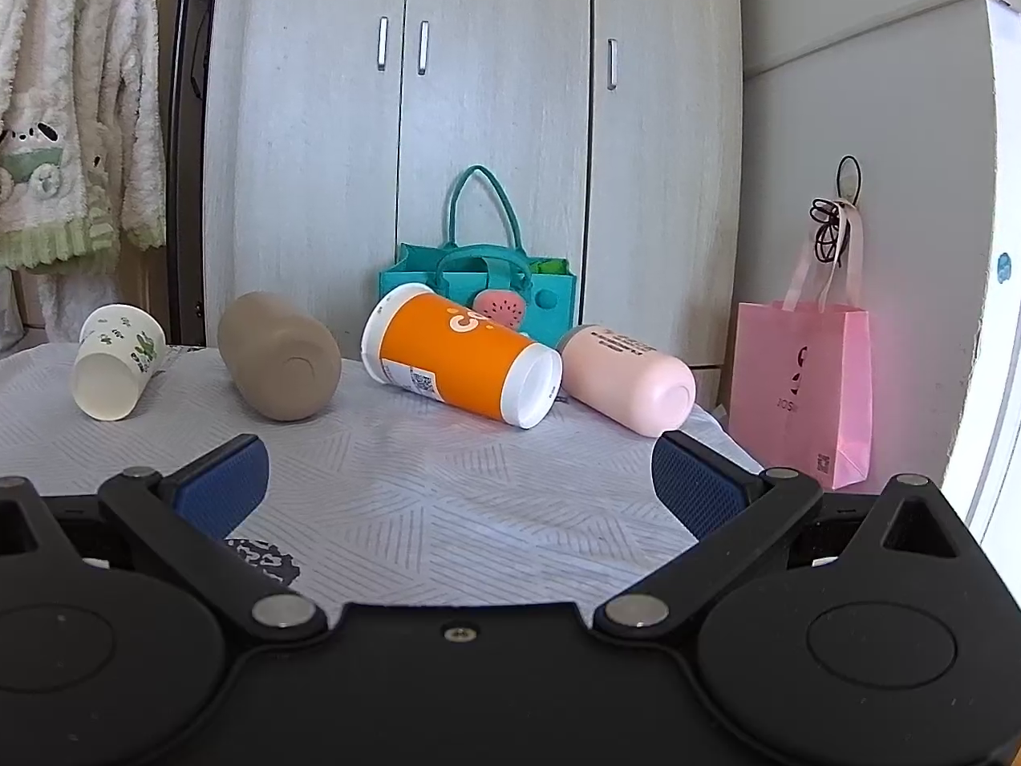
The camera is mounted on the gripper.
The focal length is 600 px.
Where would you grab the tan cup at pixel (279, 356), its right or left side, to pull it in toward the middle of the image? Answer: right
Hit the tan cup at pixel (279, 356) from its right side, as seen in the image: would it move toward the picture's middle? Answer: no
